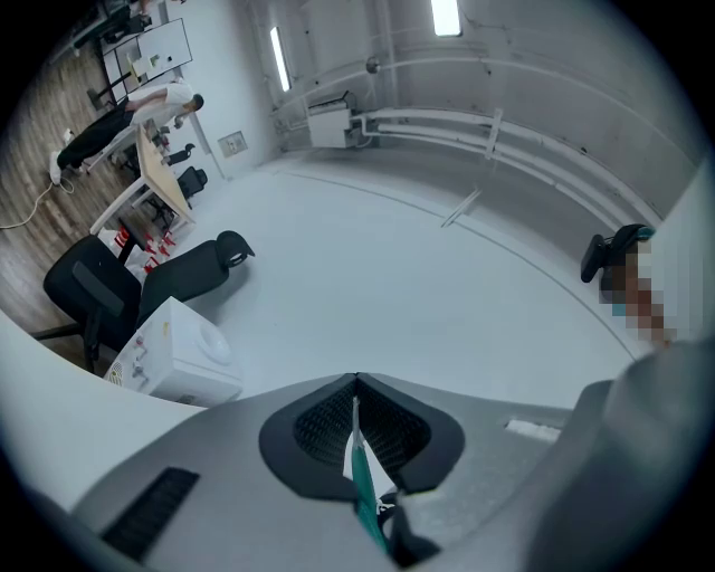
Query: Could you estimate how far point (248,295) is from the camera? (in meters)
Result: 0.773 m.
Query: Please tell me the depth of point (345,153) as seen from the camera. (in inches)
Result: 93.5 in.
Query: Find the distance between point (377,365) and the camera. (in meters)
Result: 0.521 m.
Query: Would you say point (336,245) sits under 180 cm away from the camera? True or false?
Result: True.
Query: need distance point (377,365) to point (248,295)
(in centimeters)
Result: 69.5 cm.
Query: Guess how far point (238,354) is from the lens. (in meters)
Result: 0.587 m.
